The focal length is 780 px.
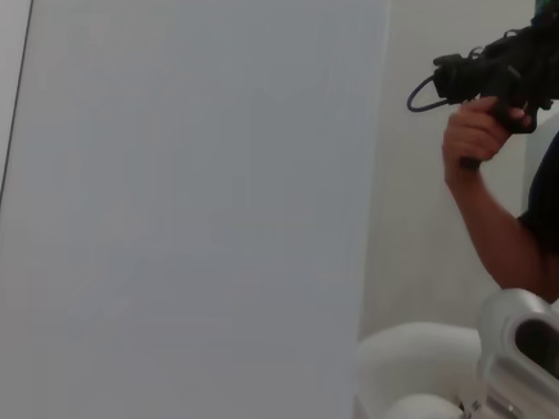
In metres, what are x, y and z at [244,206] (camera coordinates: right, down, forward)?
(-0.036, -0.003, 0.821)

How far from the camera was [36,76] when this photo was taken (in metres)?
0.85

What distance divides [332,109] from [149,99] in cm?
19.7

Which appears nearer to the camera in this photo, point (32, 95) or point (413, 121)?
point (32, 95)

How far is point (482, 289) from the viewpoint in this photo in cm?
178.0

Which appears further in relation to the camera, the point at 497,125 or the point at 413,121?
the point at 413,121

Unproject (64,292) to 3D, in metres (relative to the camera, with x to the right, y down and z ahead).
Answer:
(-0.224, 0.087, 0.811)

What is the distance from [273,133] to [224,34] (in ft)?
0.41

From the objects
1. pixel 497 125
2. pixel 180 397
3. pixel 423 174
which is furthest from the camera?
pixel 423 174

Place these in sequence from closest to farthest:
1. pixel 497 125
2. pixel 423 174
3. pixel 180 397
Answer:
pixel 180 397 → pixel 497 125 → pixel 423 174

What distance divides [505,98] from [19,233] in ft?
2.09

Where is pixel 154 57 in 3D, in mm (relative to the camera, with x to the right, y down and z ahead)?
(-136, -167, 846)

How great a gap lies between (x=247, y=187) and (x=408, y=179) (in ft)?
3.45

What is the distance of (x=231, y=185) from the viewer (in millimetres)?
824

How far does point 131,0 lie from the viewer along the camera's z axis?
2.809 feet

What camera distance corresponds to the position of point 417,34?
187.6 centimetres

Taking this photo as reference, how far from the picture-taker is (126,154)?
2.726 ft

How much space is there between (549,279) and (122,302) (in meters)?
0.63

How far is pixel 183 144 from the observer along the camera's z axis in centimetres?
83.1

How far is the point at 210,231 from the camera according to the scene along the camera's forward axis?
2.681 feet

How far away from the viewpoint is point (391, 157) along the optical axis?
183.1 cm

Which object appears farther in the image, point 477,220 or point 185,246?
point 477,220

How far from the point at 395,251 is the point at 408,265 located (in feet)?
0.14
